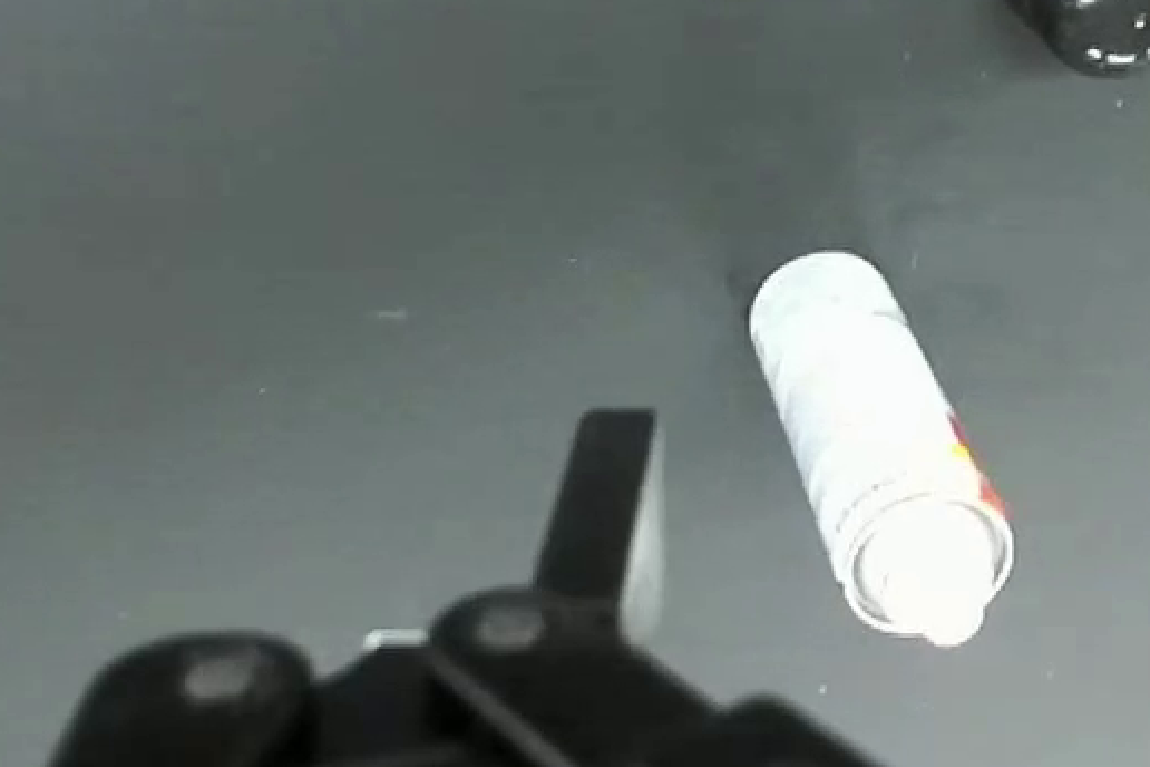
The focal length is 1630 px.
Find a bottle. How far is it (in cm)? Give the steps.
Pixel: (905, 502)
Endpoints: (806, 487), (953, 413)
Size in pixels = √((953 - 806)² + (487 - 413)²) = 165 px
True size ≈ 5.1 cm
Distance = focal length · true size / size in pixels = 1630 · 5.1 / 165 = 50.4 cm
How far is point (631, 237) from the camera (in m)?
0.563
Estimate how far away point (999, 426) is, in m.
0.643
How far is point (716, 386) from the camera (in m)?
0.603
